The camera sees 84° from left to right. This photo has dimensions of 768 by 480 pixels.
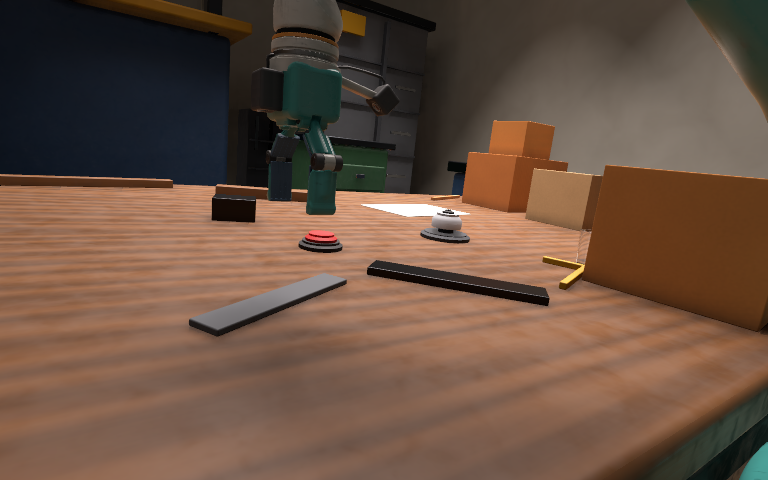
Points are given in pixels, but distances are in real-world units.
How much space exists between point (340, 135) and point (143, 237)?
11.603ft

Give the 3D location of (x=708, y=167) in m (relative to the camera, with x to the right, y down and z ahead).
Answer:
(2.167, -0.484, 2.841)

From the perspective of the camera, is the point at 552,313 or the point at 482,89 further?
the point at 482,89

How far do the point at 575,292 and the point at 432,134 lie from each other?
468.0 cm

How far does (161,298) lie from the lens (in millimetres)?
468

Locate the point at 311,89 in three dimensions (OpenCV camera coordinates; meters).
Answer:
(-0.065, -0.136, 0.384)

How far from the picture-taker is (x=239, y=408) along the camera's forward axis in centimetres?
29.3

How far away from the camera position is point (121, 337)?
373 millimetres

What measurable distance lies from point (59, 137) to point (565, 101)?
13.206 feet

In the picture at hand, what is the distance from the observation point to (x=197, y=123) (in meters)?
3.621

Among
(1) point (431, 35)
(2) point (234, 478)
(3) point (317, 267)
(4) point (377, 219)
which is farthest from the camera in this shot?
(1) point (431, 35)

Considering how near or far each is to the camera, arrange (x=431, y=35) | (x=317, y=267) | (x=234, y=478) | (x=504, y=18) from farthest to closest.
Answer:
(x=431, y=35), (x=504, y=18), (x=317, y=267), (x=234, y=478)

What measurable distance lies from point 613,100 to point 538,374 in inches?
141.98

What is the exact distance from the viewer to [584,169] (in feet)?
11.673

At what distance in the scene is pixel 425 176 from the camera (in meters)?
5.264

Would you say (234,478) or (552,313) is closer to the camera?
(234,478)

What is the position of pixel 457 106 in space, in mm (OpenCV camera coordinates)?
(824, -1497, 4770)

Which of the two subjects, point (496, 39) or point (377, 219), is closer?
point (377, 219)

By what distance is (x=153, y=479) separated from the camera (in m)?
0.226

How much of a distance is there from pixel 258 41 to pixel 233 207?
554.3cm

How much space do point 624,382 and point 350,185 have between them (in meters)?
2.736

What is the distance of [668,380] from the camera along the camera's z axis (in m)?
0.402

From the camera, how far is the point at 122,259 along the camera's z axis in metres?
0.588
